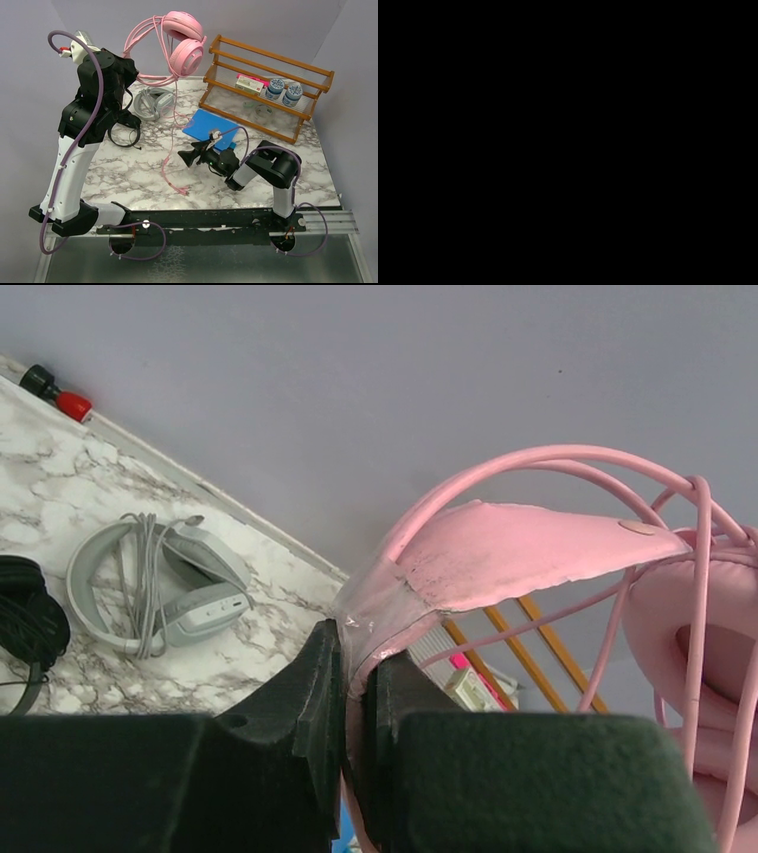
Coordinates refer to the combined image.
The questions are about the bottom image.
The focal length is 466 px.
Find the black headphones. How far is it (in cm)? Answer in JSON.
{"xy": [30, 628], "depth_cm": 45.1}
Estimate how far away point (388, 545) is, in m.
0.13
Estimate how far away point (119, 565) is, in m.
0.60
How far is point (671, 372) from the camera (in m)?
0.47
